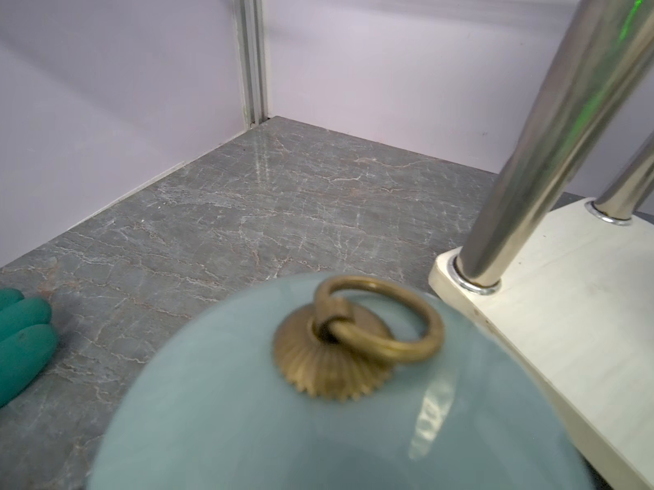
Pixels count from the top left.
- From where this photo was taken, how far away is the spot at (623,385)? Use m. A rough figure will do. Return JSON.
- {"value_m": 0.13}
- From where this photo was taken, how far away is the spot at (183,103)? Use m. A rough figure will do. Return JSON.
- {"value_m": 0.40}
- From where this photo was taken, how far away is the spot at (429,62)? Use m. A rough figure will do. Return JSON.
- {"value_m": 0.39}
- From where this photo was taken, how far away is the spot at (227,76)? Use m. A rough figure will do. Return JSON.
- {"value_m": 0.46}
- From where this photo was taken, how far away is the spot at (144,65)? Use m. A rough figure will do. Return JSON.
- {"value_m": 0.34}
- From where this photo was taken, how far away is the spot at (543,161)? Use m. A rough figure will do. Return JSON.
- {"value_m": 0.12}
